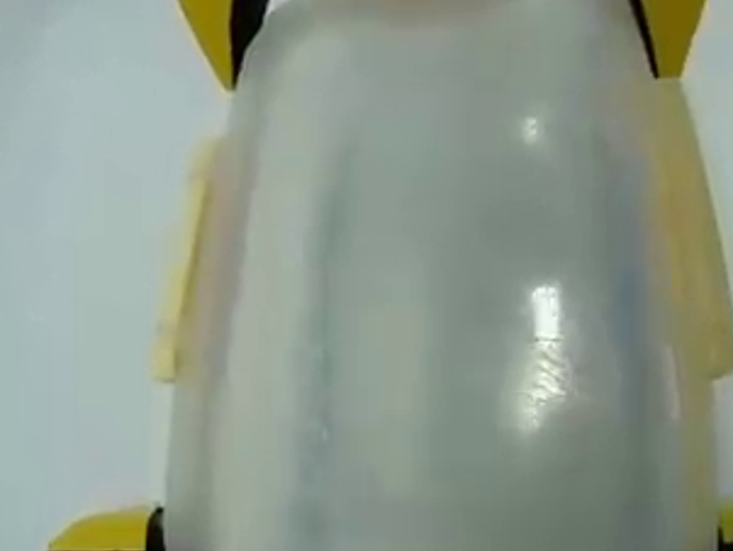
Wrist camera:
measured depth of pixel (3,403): 23.9 centimetres
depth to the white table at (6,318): 26.1 centimetres
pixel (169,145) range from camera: 24.9 centimetres
